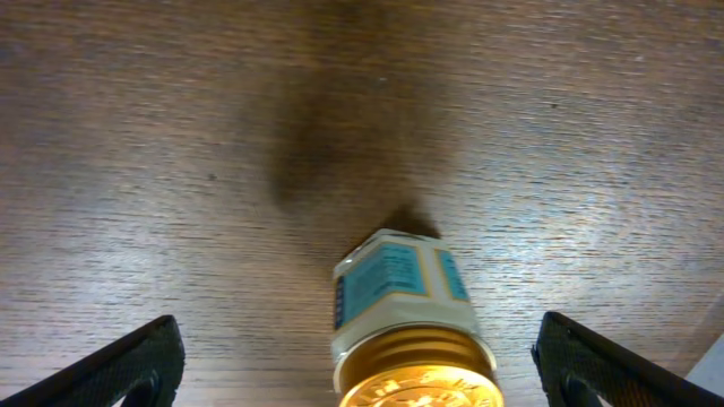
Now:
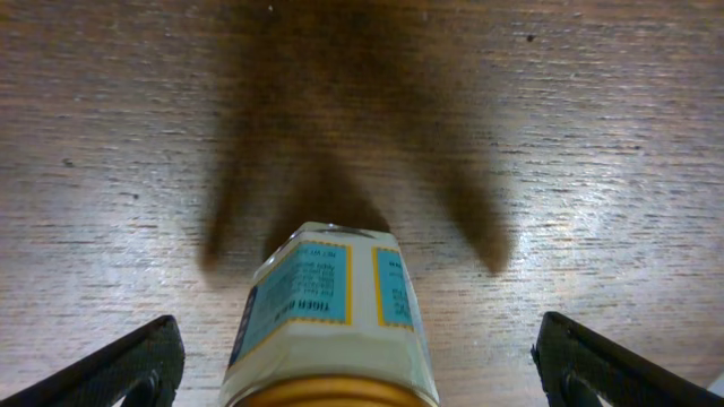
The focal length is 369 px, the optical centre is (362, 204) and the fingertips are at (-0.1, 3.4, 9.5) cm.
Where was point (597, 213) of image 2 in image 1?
[596, 230]
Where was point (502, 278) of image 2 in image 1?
[522, 279]
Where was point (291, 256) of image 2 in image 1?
[375, 252]
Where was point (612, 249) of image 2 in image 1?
[606, 258]
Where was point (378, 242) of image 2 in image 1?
[436, 245]
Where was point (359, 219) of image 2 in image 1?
[419, 228]
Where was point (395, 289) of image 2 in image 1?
[454, 278]
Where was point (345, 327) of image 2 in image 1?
[428, 299]
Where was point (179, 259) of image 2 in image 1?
[277, 254]
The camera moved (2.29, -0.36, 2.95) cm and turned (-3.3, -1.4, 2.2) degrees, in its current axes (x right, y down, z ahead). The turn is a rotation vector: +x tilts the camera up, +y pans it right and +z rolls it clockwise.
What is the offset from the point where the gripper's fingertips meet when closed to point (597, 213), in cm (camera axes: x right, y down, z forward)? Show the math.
In image 1: (596, 230)
Lens distortion: small
With the camera's turn undone = (596, 230) rotated by (3.3, 1.4, -2.2) degrees = (609, 200)
Disparity in y = 200 − 213 = -13 px
Pixels from centre = 200 − 204 = -4 px
Depth = (focal length × move down − pixels from centre × move ahead) ÷ disparity = (369 × (-0.36) − (-4) × 2.95) ÷ (-13) = (-132.84 − (-11.8)) ÷ (-13) = -121.04 ÷ (-13) = 9.3 cm
Right of the camera = (x − centre x) × depth ÷ focal length = (597 − 362) × 9.3 ÷ 369 = 5.9 cm
Down from the camera = (y − centre y) × depth ÷ focal length = (213 − 204) × 9.3 ÷ 369 = 0.2 cm
Offset = (right, down, depth) − fingertips = (5.9, 0.2, 9.3) − (-0.1, 3.4, 9.5) = (6.0, -3.2, -0.2) cm
If I closed now, would that point be between the fingertips? no
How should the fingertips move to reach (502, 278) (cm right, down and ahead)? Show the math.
In image 1: (522, 279)
Lens distortion: small
With the camera's turn undone = (522, 279) rotated by (3.3, 1.4, -2.2) degrees = (534, 251)
Disparity in x = 534 − 502 = 32 px
Pixels from centre = 534 − 362 = 172 px
Depth = (focal length × move right − pixels from centre × move ahead) ÷ disparity = (369 × 2.29 − 172 × 2.95) ÷ 32 = (845.01 − 507.4) ÷ 32 = 337.61 ÷ 32 = 10.6 cm
Right of the camera = (x − centre x) × depth ÷ focal length = (502 − 362) × 10.6 ÷ 369 = 4.0 cm
Down from the camera = (y − centre y) × depth ÷ focal length = (278 − 204) × 10.6 ÷ 369 = 2.1 cm
Offset = (right, down, depth) − fingertips = (4.0, 2.1, 10.6) − (-0.1, 3.4, 9.5) = (4.1, -1.3, 1.1) cm
If I closed now, would that point be between the fingertips? no
